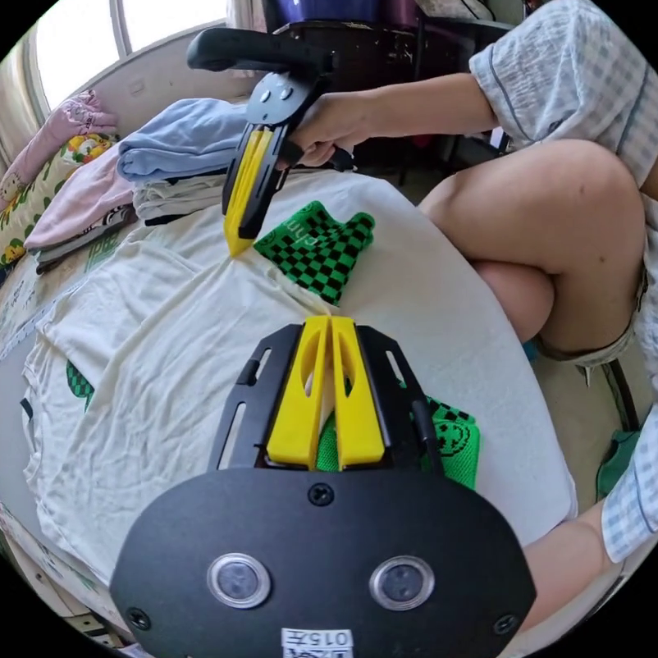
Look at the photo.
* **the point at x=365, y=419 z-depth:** 0.073 meters.
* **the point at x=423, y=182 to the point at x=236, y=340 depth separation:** 1.149 meters.
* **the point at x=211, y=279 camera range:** 0.247 meters.
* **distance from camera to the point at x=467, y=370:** 0.192 meters.
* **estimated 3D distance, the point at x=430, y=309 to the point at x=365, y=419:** 0.179 meters.
